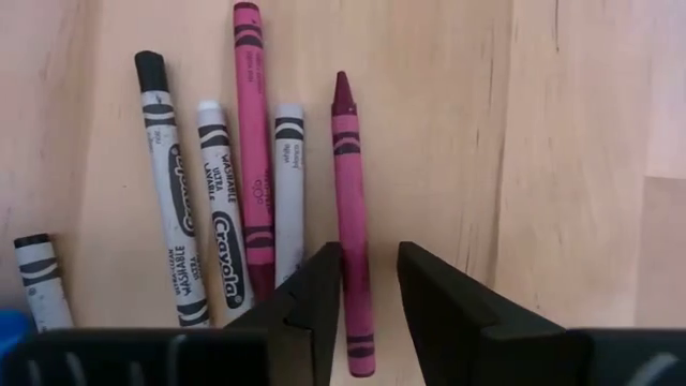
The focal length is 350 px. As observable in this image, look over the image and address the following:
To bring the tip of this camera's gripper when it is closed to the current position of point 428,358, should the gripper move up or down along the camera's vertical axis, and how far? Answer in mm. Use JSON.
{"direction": "down", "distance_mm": 20}

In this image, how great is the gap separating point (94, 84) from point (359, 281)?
0.101m

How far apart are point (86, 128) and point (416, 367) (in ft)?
0.417

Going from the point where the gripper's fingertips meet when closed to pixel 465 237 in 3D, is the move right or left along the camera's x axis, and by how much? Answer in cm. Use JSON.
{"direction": "right", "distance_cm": 2.9}

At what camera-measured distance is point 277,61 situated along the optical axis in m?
0.108

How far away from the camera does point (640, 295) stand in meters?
0.110

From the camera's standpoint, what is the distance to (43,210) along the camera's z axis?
0.350ft

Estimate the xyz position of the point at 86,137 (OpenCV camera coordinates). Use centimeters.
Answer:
(-7.9, -1.8, 10.7)

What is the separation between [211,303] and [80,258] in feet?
0.141

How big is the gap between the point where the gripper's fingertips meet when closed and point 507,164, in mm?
51

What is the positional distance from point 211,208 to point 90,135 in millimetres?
45

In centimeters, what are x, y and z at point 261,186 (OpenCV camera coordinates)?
(-2.3, -0.3, 10.3)

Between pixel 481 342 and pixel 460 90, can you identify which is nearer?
pixel 481 342

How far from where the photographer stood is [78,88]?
107mm

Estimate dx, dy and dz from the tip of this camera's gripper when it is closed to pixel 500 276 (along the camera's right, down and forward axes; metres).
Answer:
(0.040, 0.007, 0.000)

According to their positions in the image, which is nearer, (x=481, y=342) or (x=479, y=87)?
(x=481, y=342)

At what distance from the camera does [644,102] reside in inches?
4.34

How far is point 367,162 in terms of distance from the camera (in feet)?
0.356

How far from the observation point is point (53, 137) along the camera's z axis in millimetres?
107

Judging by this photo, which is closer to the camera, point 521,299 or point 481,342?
point 481,342

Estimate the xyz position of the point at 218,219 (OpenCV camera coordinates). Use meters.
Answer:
(-0.036, 0.007, 0.102)

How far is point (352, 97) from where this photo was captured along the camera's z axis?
105mm

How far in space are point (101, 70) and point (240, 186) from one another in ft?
0.184

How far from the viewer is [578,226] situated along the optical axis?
110mm

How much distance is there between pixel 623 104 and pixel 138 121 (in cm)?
15.3
